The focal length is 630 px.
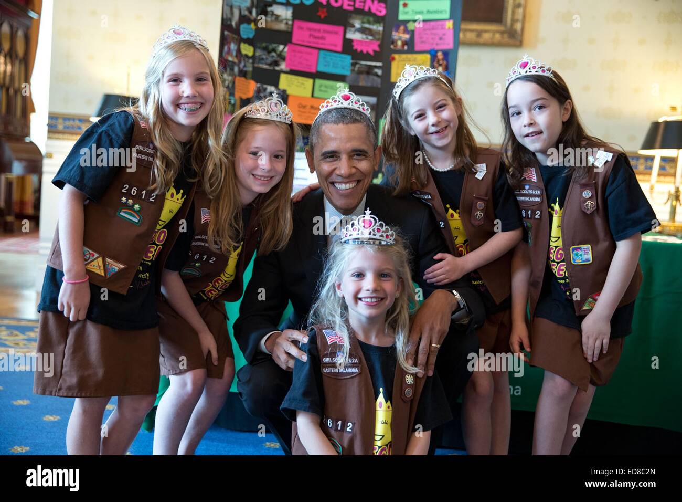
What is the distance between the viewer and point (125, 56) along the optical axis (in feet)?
20.7

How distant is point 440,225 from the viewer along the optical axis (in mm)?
2094

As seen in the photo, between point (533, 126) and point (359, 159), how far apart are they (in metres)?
0.56

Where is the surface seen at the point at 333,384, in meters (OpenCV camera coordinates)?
(-0.02, 0.37, 1.75)

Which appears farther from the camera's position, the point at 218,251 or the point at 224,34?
the point at 224,34

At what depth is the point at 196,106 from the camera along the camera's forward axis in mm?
1854

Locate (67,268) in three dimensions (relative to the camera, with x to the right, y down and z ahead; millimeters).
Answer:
(-747, 48, 1719)

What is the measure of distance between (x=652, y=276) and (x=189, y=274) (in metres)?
1.76

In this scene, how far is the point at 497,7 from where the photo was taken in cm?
584

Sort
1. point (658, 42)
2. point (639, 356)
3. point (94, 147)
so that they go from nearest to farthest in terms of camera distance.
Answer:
point (94, 147) < point (639, 356) < point (658, 42)

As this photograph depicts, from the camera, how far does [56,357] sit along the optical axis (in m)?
1.77

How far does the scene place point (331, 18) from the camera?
369 centimetres

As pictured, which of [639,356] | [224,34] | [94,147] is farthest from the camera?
[224,34]

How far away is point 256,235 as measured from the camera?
2.06 meters

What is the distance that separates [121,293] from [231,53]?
2148mm

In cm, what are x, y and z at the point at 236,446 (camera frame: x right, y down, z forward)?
(-42, 79, 254)

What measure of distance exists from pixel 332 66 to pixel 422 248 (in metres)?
2.00

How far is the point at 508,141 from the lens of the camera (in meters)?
2.15

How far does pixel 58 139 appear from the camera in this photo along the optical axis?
6.46 m

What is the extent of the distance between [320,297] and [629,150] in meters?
5.14

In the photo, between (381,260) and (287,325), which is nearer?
(381,260)

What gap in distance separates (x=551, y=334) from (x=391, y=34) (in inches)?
89.0

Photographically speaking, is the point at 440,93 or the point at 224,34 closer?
the point at 440,93
